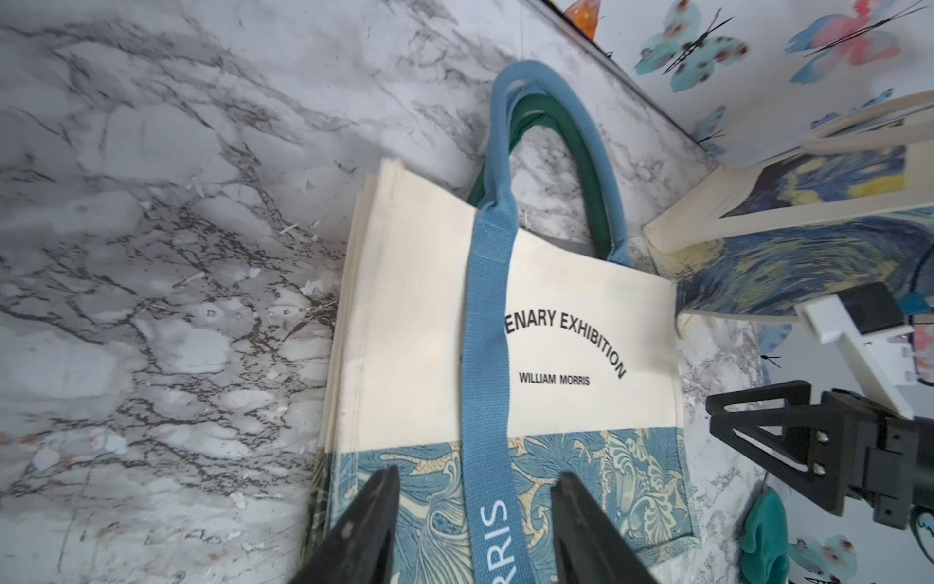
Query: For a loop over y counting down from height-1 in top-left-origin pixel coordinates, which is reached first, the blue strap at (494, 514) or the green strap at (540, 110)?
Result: the blue strap
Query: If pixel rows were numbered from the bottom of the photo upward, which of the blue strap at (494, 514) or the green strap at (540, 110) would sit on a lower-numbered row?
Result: the blue strap
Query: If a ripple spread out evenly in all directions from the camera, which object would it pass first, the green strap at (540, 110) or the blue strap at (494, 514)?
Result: the blue strap
